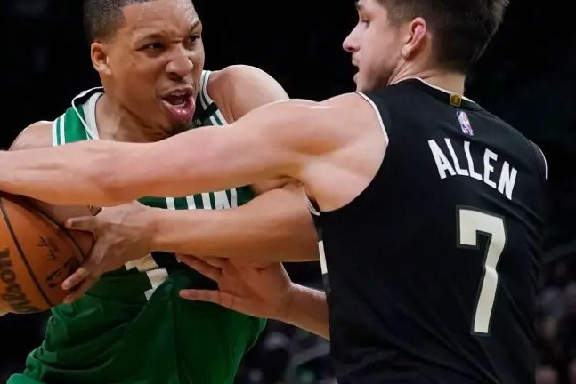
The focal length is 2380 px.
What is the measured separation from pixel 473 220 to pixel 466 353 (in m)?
0.35

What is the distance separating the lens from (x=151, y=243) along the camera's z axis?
22.7 feet

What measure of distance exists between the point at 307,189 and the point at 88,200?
2.19ft

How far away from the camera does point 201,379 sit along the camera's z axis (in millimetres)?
7586

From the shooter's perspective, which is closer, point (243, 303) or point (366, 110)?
point (366, 110)

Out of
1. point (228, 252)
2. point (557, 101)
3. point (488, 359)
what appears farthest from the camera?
point (557, 101)

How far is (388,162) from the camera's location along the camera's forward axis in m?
5.84

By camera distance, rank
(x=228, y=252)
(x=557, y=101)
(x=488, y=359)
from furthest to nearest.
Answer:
(x=557, y=101)
(x=228, y=252)
(x=488, y=359)

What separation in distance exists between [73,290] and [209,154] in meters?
0.91

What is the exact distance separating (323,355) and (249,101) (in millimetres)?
12971

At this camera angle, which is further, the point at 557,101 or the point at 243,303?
the point at 557,101

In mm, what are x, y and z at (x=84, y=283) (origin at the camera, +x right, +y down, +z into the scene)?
(-588, 263, 6844)

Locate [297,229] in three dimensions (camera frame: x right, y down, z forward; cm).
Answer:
(3, 11, 692)

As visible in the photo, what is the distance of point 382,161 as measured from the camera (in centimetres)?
584

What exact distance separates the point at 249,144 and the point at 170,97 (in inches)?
60.8

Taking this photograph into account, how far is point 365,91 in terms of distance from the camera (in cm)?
627

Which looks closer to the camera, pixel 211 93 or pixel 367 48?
pixel 367 48

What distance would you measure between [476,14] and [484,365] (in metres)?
1.05

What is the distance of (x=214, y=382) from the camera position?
7.67m

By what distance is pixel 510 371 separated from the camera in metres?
5.89

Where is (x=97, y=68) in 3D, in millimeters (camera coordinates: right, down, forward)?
(-622, -405, 7755)

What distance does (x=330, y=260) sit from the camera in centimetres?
599

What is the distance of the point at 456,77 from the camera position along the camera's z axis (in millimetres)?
6356
